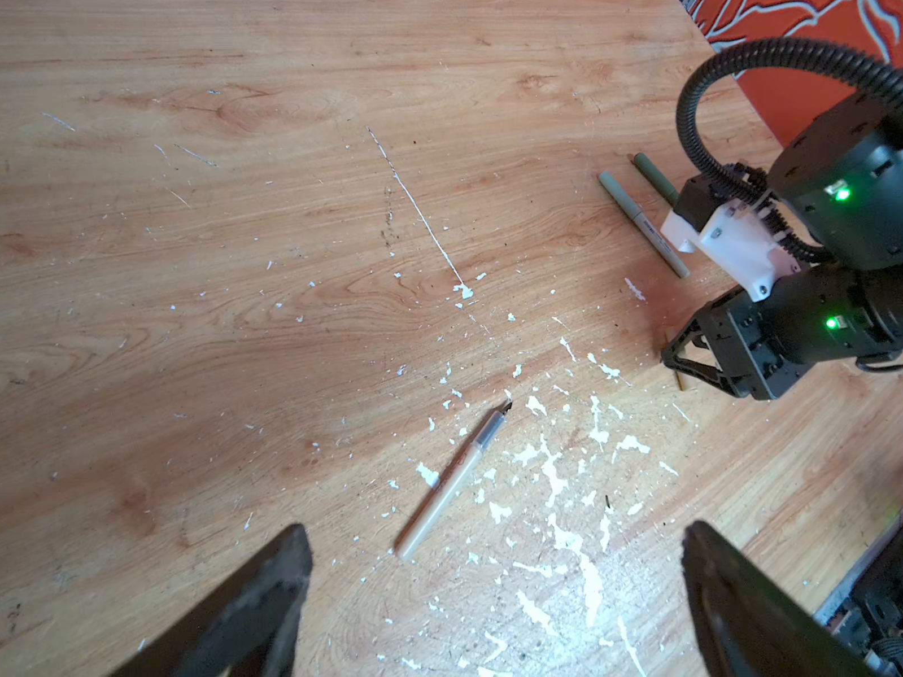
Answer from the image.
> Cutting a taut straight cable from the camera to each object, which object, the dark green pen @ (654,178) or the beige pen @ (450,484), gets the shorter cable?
the beige pen
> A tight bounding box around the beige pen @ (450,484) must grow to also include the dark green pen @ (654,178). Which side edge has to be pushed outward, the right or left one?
right
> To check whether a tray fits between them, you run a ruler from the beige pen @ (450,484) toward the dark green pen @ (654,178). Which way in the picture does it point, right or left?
right
